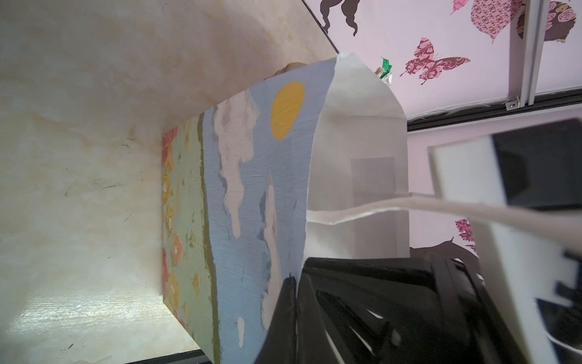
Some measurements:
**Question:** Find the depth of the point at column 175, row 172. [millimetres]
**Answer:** The point at column 175, row 172 sits about 237 millimetres away.

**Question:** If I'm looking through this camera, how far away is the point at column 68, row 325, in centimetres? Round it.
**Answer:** The camera is 21 centimetres from the point at column 68, row 325.

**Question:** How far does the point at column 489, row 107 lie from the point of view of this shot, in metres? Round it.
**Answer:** Close to 0.76 metres.

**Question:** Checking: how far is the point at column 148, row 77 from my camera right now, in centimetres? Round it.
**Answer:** The point at column 148, row 77 sits about 27 centimetres away.

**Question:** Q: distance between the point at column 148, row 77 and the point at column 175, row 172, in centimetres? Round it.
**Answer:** 14 centimetres or so.

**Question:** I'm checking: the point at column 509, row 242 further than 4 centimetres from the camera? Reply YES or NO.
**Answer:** YES

